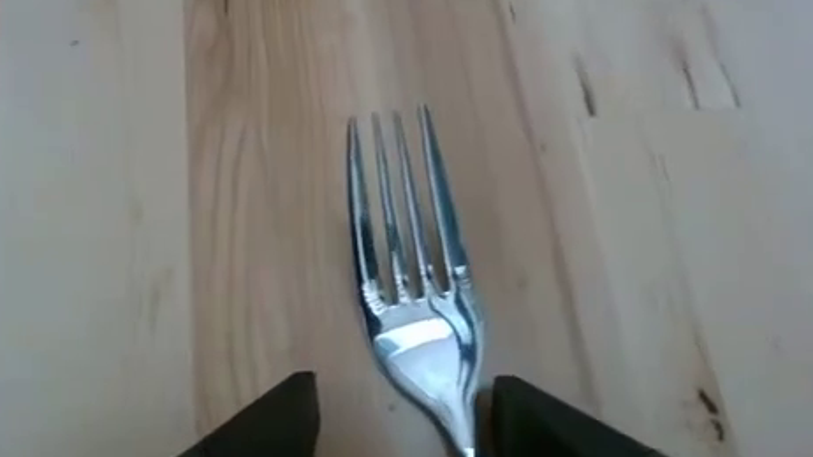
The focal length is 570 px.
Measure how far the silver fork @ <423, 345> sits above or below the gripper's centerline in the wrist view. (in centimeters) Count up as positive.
+1.1
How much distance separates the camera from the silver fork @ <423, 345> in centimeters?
10.5
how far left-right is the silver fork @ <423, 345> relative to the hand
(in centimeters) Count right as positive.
+0.3
